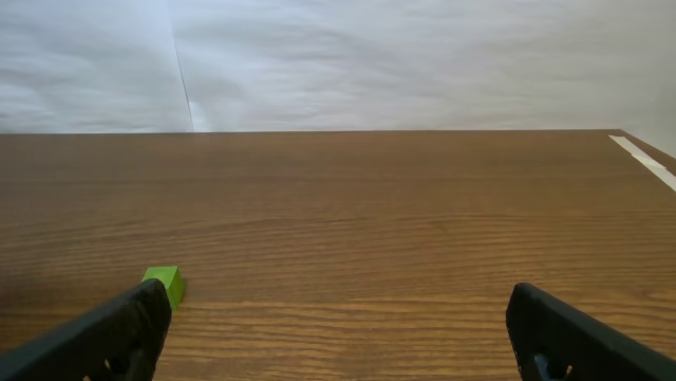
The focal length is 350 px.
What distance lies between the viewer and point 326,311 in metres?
0.30

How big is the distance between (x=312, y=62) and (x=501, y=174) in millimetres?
341

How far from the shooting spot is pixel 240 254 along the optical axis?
0.36 meters

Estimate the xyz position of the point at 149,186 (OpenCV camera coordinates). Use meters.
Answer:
(-0.255, -0.010, 0.471)

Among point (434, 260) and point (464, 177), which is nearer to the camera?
point (434, 260)

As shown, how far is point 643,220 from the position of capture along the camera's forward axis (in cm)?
41.4

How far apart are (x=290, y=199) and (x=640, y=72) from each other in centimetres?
63.5

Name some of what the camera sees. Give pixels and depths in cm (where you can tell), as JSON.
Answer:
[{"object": "white wall", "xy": [401, 64], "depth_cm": 56.8}, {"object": "green cube", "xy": [167, 282]}]

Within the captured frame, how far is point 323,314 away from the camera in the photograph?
298 millimetres

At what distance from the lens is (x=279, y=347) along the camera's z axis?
27.1 centimetres

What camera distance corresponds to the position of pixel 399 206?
433mm

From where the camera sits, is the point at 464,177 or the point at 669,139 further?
the point at 669,139

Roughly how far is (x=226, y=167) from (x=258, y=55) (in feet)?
0.63

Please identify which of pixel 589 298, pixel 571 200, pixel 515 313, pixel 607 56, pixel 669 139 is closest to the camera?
pixel 515 313

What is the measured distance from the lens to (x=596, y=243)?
1.235ft

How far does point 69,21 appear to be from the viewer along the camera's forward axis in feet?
1.70

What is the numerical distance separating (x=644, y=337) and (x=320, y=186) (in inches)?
14.08

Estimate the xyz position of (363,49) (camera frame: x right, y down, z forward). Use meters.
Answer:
(0.044, -0.232, 0.553)
